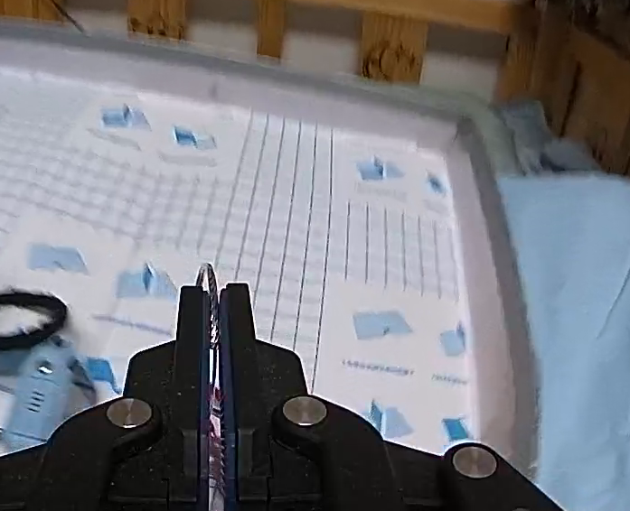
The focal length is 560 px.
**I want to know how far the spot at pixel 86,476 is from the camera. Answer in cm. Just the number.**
6.5

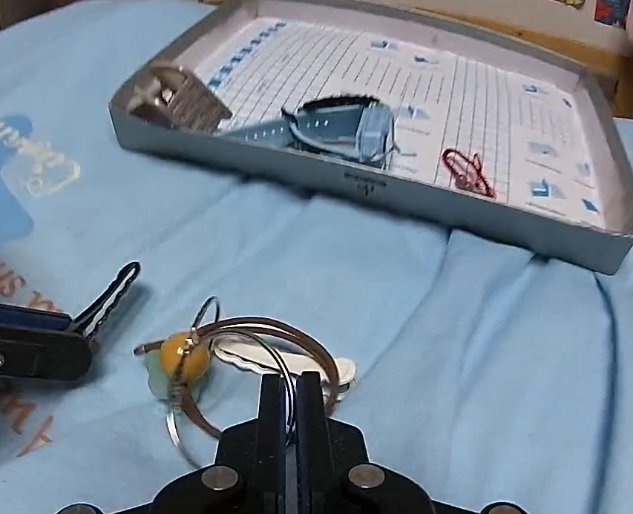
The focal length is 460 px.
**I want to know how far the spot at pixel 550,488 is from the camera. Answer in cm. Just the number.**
12.1

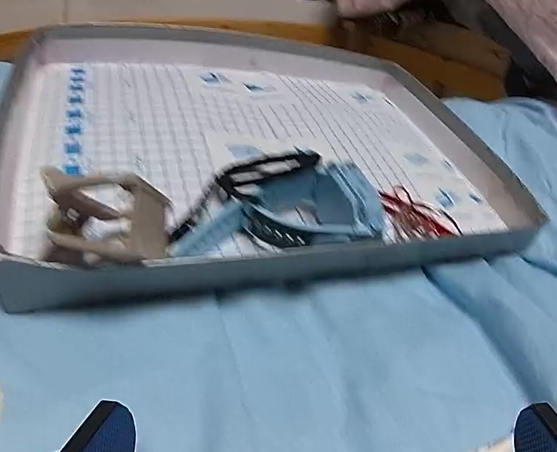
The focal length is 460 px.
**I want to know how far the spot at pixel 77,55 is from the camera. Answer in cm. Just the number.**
33.2

